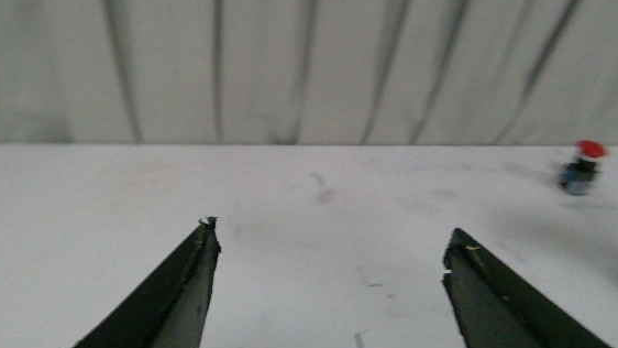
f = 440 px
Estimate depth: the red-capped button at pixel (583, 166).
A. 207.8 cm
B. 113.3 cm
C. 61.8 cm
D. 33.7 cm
C
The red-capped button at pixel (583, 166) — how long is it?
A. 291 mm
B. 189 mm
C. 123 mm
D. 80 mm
D
